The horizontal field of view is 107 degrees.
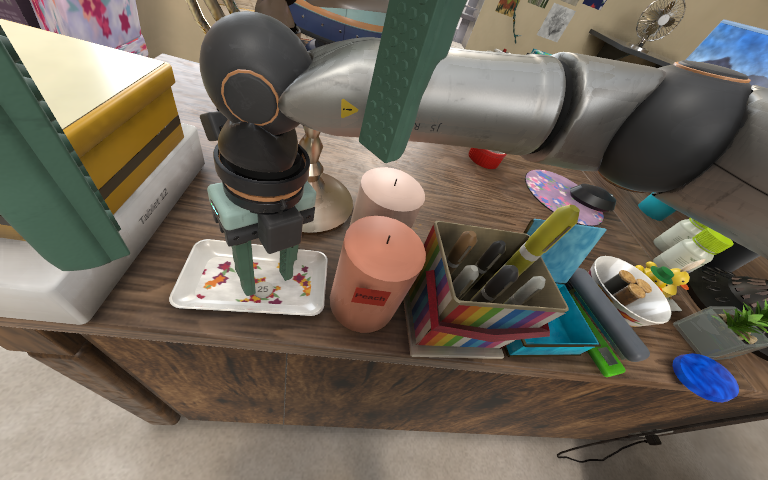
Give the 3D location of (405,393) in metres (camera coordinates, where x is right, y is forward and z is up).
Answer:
(0.048, 0.637, -0.341)

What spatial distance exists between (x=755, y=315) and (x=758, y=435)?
66.70 inches

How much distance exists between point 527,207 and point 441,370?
418 mm

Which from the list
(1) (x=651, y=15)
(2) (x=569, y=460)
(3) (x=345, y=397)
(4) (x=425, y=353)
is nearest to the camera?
(4) (x=425, y=353)

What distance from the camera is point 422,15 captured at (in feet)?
0.26

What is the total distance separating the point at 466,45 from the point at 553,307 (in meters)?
1.91

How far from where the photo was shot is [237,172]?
21.1 centimetres

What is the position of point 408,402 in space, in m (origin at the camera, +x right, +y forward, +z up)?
(0.060, 0.698, -0.395)

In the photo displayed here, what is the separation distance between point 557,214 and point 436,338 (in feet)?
0.63

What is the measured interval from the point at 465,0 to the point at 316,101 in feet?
0.35

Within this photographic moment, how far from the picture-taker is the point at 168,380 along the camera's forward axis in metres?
0.57

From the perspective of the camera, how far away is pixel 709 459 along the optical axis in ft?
4.00

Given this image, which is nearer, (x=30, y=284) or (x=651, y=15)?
(x=30, y=284)

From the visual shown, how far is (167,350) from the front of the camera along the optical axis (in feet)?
1.48

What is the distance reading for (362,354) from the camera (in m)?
0.36

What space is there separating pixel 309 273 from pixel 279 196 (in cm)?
19.5

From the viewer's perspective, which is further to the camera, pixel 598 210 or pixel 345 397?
pixel 598 210

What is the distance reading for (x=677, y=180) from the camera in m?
0.19

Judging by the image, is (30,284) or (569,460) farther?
(569,460)

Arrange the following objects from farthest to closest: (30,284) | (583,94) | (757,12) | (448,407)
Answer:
(757,12)
(448,407)
(30,284)
(583,94)

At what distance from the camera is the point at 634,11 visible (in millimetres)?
1612

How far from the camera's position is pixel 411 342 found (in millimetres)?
368

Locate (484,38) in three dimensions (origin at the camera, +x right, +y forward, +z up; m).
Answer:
(0.597, 1.707, 1.198)
